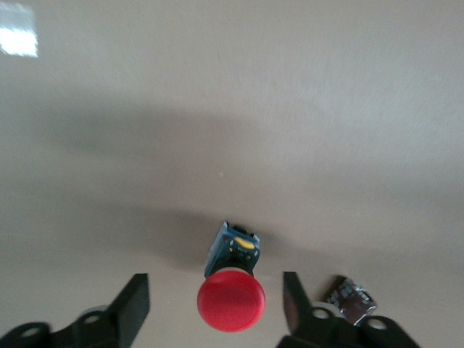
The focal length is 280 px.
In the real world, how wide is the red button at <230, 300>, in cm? I'd say 3.8 cm.
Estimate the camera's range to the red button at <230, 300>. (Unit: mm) It's 154 mm away.
